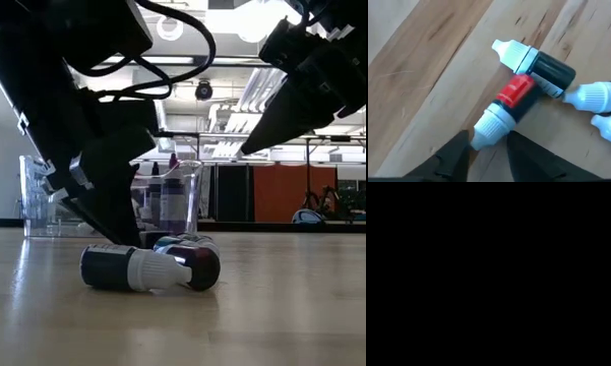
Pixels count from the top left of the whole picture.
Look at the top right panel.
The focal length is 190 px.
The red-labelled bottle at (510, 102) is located 1.0 in from the end effector's fingertips.
